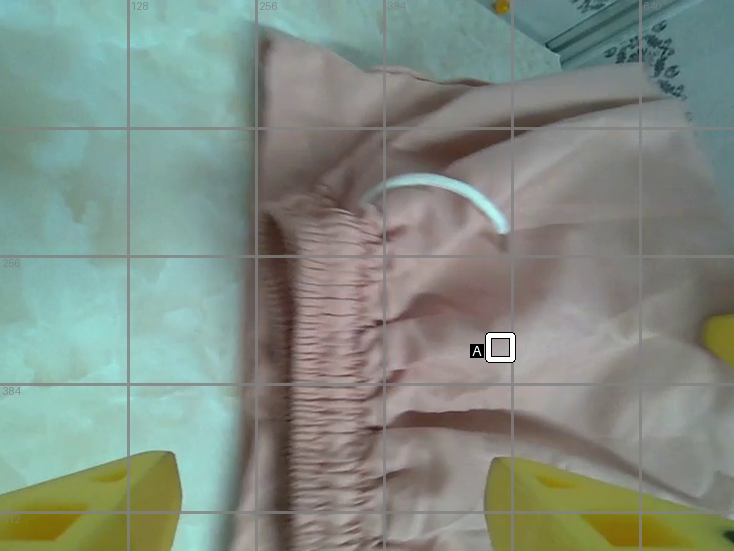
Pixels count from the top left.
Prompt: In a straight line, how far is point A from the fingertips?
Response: 15.3 centimeters

